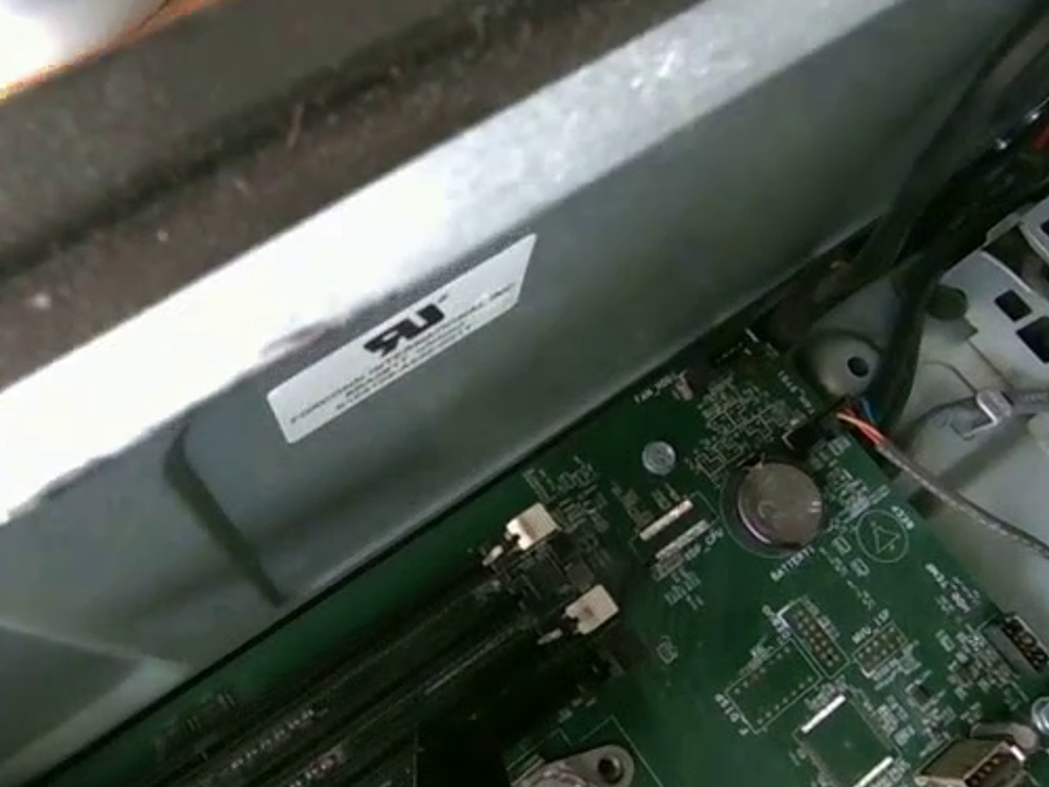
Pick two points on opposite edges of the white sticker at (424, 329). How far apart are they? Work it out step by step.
Physical span ≈ 3.1 cm
Endpoints: (278, 419), (527, 266)
Span in pixels = √((527 − 278)² + (419 − 266)²) = 292 px
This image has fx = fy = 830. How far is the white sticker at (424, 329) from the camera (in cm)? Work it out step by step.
Distance from the camera = focal length × physical span ÷ span in pixels = 830 × 3.1 ÷ 292 = 8.8 cm
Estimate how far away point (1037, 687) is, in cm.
18.3
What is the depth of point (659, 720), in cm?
17.6
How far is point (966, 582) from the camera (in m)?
0.190
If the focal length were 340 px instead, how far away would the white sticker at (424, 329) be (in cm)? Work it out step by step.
Distance from the camera = focal length × physical span ÷ span in pixels = 340 × 3.1 ÷ 292 = 3.6 cm
